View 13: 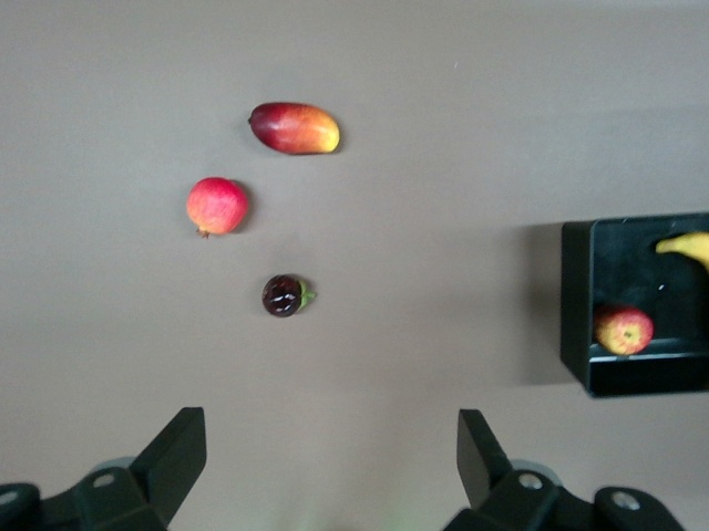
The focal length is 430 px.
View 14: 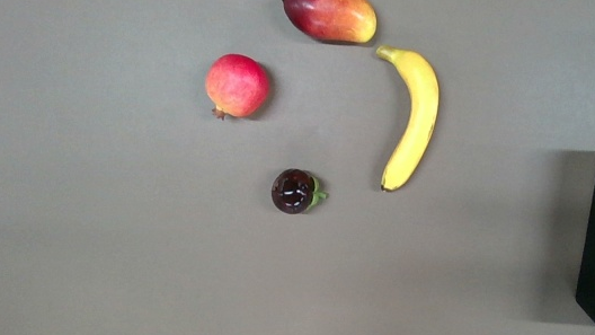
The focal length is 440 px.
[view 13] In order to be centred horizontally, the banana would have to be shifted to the left.
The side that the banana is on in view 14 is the right.
